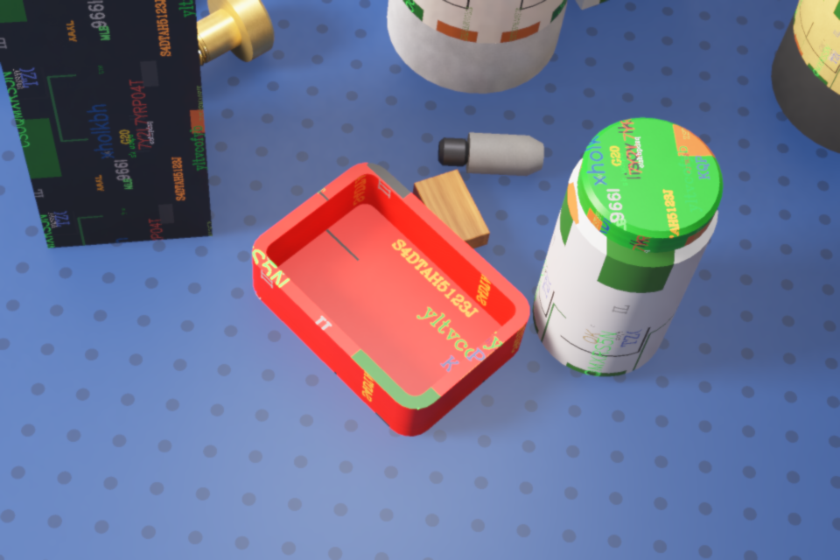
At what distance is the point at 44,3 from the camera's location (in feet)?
1.829

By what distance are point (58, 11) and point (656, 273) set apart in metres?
0.249

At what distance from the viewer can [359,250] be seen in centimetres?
71.4

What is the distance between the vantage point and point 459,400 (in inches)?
26.77

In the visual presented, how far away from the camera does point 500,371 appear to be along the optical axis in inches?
27.25

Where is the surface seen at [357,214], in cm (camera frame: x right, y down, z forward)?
(-2.9, -3.1, 72.3)

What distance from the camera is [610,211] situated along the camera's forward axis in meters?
0.590

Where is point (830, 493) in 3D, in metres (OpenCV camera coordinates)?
(0.180, 0.094, 0.676)

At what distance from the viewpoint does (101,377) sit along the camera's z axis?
2.215ft

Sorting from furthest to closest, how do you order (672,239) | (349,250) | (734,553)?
(349,250) > (734,553) > (672,239)

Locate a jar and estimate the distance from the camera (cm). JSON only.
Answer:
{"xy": [626, 245], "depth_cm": 59.7}

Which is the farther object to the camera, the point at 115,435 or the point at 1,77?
the point at 1,77

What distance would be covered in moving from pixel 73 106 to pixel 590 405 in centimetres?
25.8

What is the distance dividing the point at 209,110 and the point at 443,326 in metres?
0.161

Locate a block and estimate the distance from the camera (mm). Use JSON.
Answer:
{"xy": [453, 206], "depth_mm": 720}

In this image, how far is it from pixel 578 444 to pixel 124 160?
23.1 cm

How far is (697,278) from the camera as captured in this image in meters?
0.724

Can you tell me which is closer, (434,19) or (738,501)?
(738,501)

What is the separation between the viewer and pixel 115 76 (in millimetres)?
600
